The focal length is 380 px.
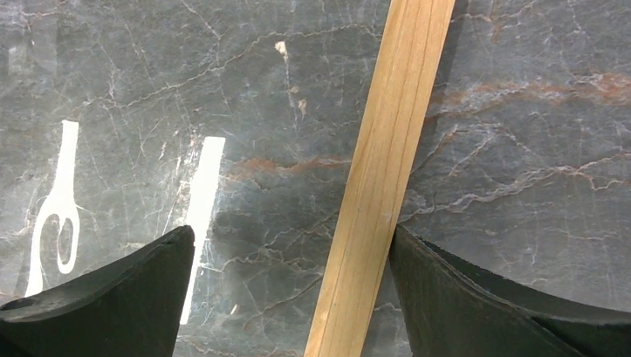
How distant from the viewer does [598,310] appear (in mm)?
72

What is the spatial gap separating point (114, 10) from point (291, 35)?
0.08 meters

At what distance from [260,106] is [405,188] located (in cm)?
6.7

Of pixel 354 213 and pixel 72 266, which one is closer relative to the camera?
pixel 354 213

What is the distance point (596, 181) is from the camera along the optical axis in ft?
0.48

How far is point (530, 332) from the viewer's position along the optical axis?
2.47 inches

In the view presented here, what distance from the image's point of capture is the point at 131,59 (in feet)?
0.53

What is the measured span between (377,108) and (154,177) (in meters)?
0.10

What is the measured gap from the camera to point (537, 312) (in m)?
0.07

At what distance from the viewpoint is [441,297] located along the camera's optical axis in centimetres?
9.9

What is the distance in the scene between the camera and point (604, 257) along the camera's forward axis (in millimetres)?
147

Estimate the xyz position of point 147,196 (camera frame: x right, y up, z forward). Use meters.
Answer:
(-0.076, -0.008, 0.165)

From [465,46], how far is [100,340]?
15.1 cm

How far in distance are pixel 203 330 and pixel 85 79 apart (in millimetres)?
125

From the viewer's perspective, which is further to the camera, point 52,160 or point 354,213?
point 52,160

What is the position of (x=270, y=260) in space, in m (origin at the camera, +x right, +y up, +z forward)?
(-0.019, -0.035, 0.161)

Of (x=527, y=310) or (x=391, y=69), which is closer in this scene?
(x=527, y=310)

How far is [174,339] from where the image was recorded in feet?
0.40

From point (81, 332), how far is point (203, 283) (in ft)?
0.32

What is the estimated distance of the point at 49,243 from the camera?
171mm

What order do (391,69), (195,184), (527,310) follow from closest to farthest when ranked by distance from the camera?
(527,310) < (391,69) < (195,184)

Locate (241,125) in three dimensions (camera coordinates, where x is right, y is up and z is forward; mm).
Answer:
(-31, 22, 158)

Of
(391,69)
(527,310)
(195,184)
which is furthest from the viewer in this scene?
(195,184)
